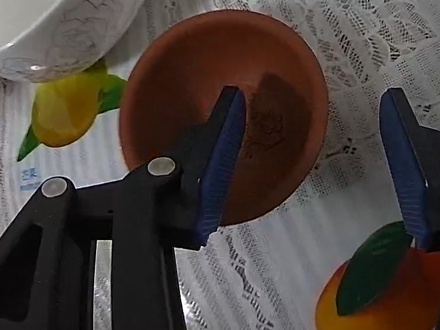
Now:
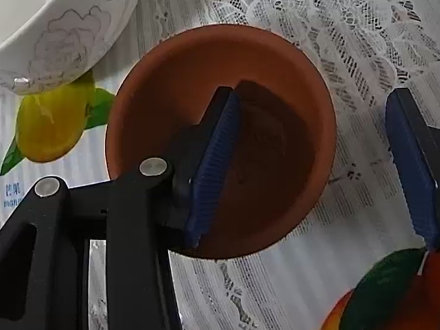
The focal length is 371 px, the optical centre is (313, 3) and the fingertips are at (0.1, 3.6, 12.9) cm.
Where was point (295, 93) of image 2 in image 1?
[293, 73]
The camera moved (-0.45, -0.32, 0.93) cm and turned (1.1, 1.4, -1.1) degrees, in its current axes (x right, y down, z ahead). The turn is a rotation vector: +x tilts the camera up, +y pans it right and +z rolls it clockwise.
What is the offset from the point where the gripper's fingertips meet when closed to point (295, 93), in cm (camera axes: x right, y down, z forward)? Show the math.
Match in image 1: (293, 73)
Lens distortion: small
Corrected for the turn = (293, 73) rotated by (-1.1, -1.4, 1.1) degrees = (282, 80)
Disparity in x = 282 - 295 = -13 px
Pixels from centre = 282 - 313 = -31 px
Depth = (focal length · move right - pixels from centre · move ahead) / disparity = (371 · (-0.45) - (-31) · 0.93) / (-13) = (-166.95 - (-28.83)) / (-13) = -138.12 / (-13) = 10.6 cm
Right of the camera = (x - centre x) · depth / focal length = (295 - 313) · 10.6 / 371 = -0.5 cm
Down from the camera = (y - centre y) · depth / focal length = (93 - 3) · 10.6 / 371 = 2.6 cm
From the fingertips = (right, down, depth) - fingertips = (-0.5, 2.6, 10.6) - (0.1, 3.6, 12.9) = (-0.6, -1.0, -2.3) cm
Between the fingers? maybe
